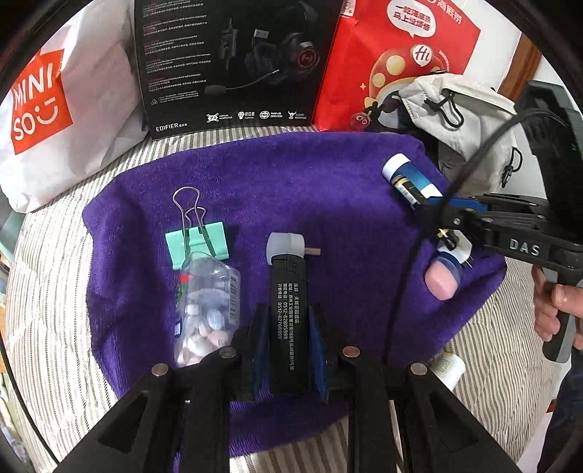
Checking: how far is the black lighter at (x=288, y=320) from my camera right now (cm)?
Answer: 11.4 cm.
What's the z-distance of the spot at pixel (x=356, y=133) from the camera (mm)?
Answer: 208 mm.
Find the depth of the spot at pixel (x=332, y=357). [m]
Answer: 0.077 m.
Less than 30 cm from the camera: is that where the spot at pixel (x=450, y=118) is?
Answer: Yes.
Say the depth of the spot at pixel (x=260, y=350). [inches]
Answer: 3.4 in.
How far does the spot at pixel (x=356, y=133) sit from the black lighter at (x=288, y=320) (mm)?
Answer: 202 mm.
